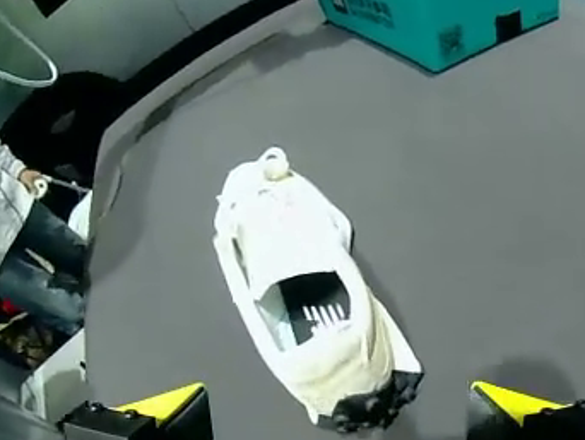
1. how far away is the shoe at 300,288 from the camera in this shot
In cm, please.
28.5 cm
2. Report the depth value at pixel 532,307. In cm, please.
22.9 cm
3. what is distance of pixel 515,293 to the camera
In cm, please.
24.2 cm
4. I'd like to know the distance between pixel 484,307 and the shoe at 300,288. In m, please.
0.149 m
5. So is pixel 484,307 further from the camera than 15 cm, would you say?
yes
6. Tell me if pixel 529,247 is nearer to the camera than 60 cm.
yes
